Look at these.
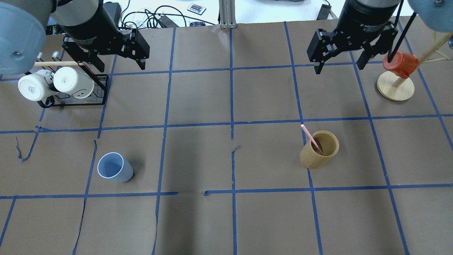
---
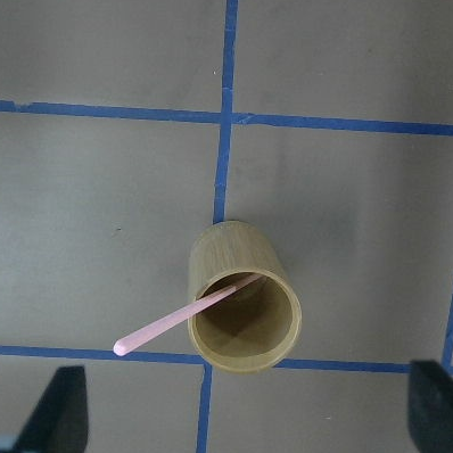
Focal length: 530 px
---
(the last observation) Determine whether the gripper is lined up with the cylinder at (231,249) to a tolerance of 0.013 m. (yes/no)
no

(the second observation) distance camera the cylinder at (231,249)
0.415 m

